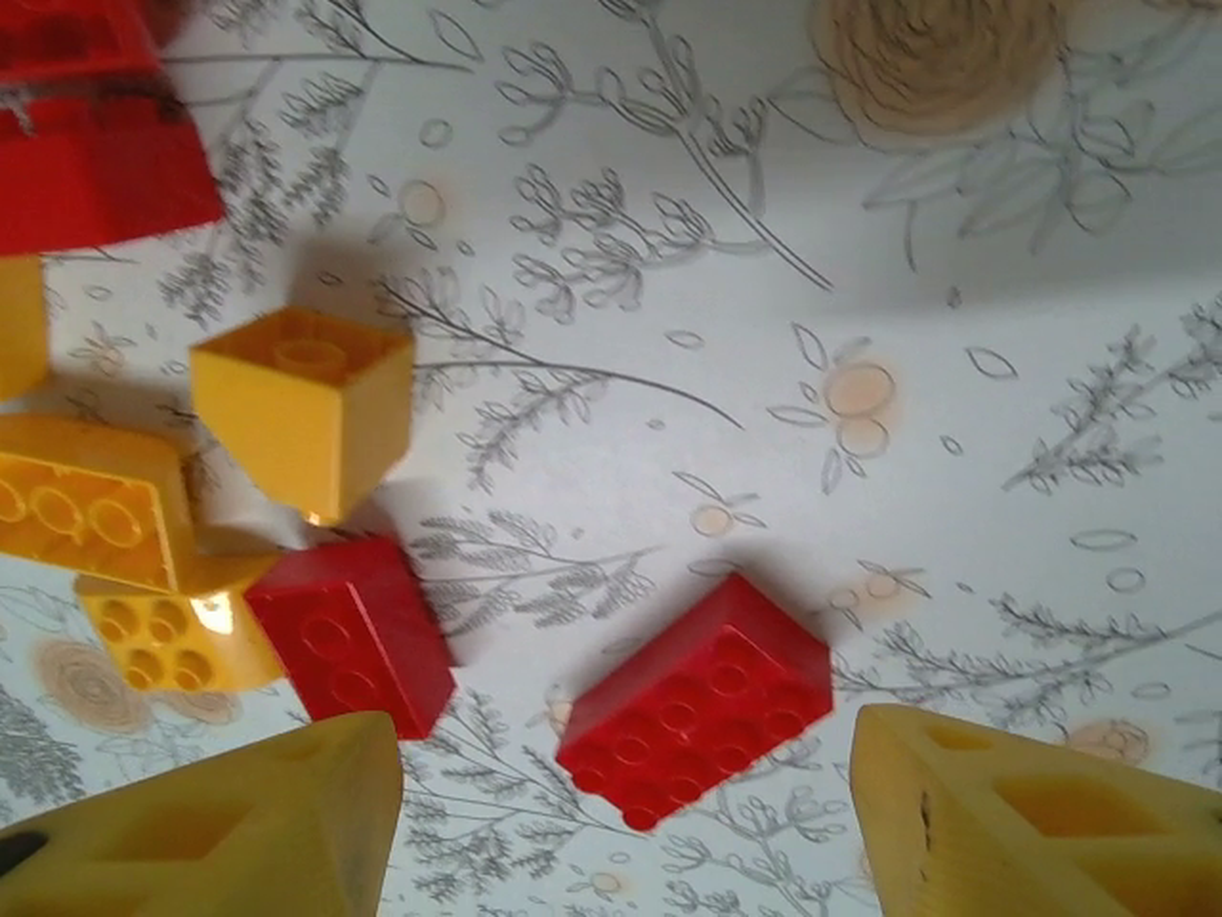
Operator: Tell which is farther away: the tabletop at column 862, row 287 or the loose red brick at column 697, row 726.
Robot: loose red brick
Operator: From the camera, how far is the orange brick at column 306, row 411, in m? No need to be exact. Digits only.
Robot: 0.14
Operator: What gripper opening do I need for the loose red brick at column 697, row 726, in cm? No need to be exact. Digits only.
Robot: 4
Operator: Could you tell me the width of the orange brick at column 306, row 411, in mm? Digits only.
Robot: 45
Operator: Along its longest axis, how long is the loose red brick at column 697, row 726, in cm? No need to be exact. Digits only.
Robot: 6
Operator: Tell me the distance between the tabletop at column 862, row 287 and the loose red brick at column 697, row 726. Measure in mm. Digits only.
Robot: 99
